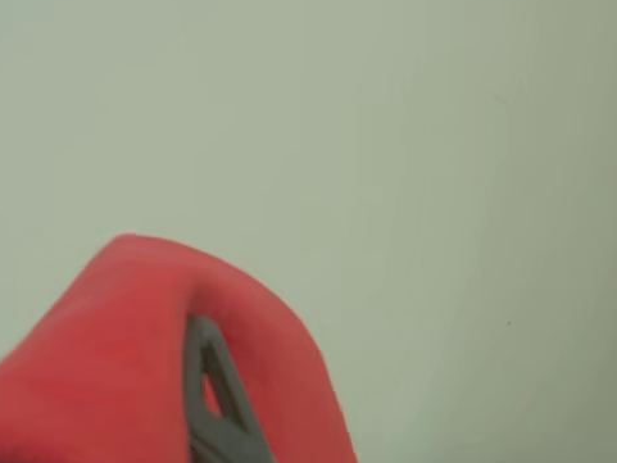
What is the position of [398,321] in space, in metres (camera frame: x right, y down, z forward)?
(0.098, 0.101, 0.751)

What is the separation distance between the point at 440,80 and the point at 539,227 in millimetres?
244

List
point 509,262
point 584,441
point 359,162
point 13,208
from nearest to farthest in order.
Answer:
point 13,208 → point 359,162 → point 509,262 → point 584,441

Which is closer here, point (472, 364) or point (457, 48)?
point (457, 48)

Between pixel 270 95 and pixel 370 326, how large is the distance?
28.6 centimetres

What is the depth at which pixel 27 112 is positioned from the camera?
0.470 metres

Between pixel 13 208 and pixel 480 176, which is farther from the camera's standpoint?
pixel 480 176

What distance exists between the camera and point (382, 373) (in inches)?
30.03

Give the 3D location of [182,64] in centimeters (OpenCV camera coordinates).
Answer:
(-10.1, -13.7, 53.1)

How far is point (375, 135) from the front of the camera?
659 mm

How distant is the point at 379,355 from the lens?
753mm

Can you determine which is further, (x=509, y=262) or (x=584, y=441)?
(x=584, y=441)

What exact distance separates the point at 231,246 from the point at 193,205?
58 mm

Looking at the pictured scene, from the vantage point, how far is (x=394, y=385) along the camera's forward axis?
78.1 centimetres

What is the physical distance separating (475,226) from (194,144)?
0.355 m

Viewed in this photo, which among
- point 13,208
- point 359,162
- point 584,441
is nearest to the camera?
point 13,208

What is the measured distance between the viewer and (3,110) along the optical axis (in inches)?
18.09

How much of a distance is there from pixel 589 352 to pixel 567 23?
1.442 ft

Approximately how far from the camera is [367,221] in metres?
0.685

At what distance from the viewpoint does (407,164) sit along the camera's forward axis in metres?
0.692

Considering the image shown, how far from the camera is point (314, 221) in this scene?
2.130 ft

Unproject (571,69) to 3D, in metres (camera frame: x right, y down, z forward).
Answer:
(0.265, -0.164, 0.775)

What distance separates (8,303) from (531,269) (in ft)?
2.005
